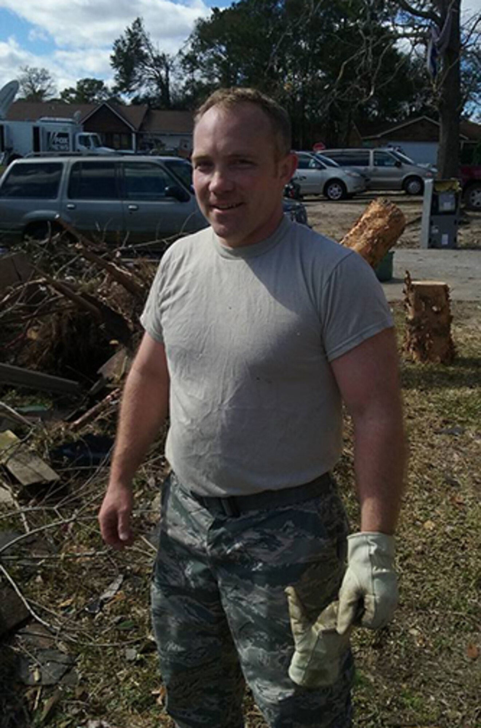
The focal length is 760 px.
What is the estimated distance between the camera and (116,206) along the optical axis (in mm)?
11398

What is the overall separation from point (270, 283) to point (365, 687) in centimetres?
177

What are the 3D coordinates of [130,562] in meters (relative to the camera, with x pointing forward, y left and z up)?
(3.54, 0.52, -0.93)

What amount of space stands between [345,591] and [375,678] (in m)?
1.38

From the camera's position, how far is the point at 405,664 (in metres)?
2.91

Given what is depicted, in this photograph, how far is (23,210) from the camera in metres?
11.6

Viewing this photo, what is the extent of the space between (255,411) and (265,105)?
2.37ft

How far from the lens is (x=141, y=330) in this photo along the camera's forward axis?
5.45 meters

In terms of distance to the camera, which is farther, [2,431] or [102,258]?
[102,258]

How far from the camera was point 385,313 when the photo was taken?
1.70 m

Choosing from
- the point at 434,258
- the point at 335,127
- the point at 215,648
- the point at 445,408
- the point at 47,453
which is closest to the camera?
the point at 215,648

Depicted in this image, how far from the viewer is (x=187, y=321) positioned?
6.19ft

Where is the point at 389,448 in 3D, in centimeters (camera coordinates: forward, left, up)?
(170, -33, -19)

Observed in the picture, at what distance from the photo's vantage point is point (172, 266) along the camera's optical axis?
78.8 inches

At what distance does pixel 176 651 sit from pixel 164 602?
0.13 metres

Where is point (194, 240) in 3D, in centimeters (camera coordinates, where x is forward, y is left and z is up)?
(201, 12, 33)

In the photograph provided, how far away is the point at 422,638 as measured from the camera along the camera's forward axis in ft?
10.1

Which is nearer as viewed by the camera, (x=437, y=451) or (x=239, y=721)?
(x=239, y=721)

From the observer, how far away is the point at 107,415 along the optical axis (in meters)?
4.99

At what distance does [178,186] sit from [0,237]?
9.57ft

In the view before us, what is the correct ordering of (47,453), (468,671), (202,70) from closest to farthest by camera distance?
1. (468,671)
2. (47,453)
3. (202,70)

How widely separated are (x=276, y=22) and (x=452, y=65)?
29545 millimetres

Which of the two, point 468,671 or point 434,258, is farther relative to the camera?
point 434,258
